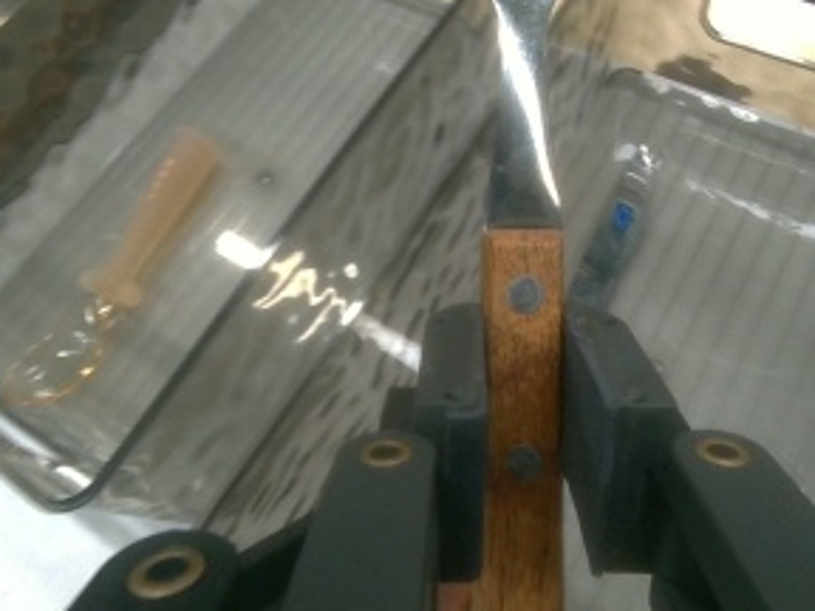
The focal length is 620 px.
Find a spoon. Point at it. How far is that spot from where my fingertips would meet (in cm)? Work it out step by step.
Where the fingertips would meet: at (514, 347), depth ≈ 11.2 cm
Spoon: at (60, 360), depth ≈ 24.4 cm
Forward = object depth - fingertip depth = 24.4 - 11.2 = 13.2 cm
Right of the fingertips ≈ -17.1 cm
Down from the fingertips ≈ 1.3 cm
Total distance = √(forward² + right² + down²) = √(13.2² + (-17.1)² + 1.3²) = 21.6 cm
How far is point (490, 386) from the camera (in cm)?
8.5
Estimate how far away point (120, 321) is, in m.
0.250
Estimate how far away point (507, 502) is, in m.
0.086
